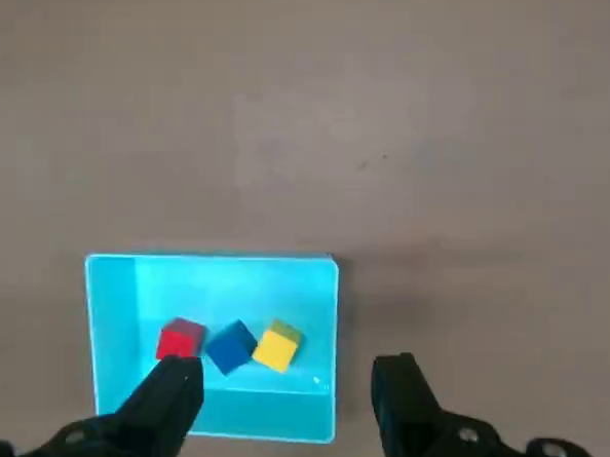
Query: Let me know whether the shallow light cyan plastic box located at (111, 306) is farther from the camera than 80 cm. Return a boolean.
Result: False
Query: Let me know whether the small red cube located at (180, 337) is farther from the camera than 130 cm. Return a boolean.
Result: False
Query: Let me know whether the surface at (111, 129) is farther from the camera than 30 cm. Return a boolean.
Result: True
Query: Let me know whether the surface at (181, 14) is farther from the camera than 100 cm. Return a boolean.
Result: False
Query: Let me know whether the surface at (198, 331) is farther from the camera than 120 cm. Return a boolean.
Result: False
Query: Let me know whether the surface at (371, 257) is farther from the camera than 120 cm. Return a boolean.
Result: False
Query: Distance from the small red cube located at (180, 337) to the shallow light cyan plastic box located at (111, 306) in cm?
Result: About 10.4 cm.
